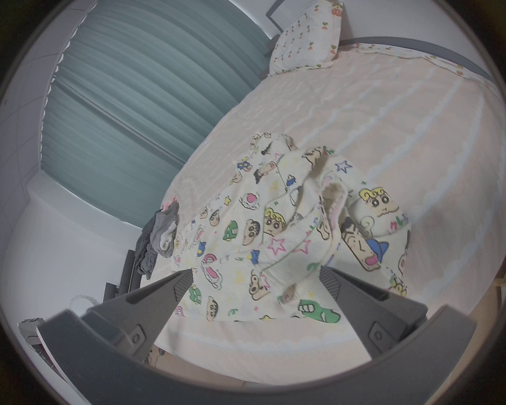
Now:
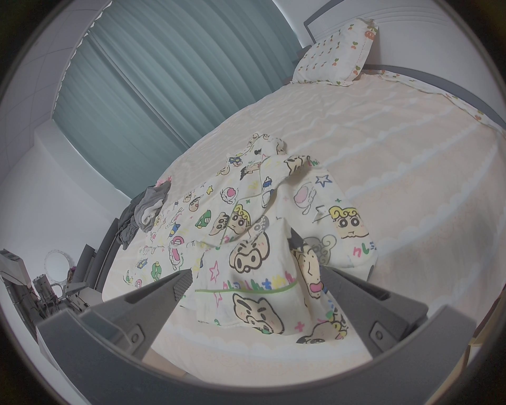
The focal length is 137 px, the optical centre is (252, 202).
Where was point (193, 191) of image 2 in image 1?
[208, 206]
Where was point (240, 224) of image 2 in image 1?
[276, 227]
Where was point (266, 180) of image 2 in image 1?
[289, 178]
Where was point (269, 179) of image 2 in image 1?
[292, 177]
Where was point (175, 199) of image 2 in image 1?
[189, 217]
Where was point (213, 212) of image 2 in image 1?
[238, 222]
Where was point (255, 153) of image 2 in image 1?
[262, 153]
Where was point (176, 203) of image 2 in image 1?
[193, 221]
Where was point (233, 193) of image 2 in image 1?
[254, 198]
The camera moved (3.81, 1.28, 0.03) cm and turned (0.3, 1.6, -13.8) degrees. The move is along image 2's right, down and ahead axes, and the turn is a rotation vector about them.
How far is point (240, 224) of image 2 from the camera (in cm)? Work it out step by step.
In image 1: (276, 227)
Lens distortion: small
Without the rotation = (276, 227) rotated by (-0.3, -1.6, 13.8) degrees = (265, 232)
Disparity in x = 265 - 240 = 25 px
Pixels from centre = 265 - 252 = 13 px
Depth = (focal length * move right - pixels from centre * move ahead) / disparity = (137 * 3.81 - 13 * 0.03) / 25 = (521.97 - 0.39) / 25 = 521.58 / 25 = 20.9 cm
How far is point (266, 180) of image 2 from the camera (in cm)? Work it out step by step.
In image 1: (289, 178)
Lens distortion: small
Without the rotation = (289, 178) rotated by (-0.3, -1.6, 13.8) degrees = (289, 188)
Disparity in x = 289 - 266 = 23 px
Pixels from centre = 289 - 252 = 37 px
Depth = (focal length * move right - pixels from centre * move ahead) / disparity = (137 * 3.81 - 37 * 0.03) / 23 = (521.97 - 1.11) / 23 = 520.86 / 23 = 22.6 cm
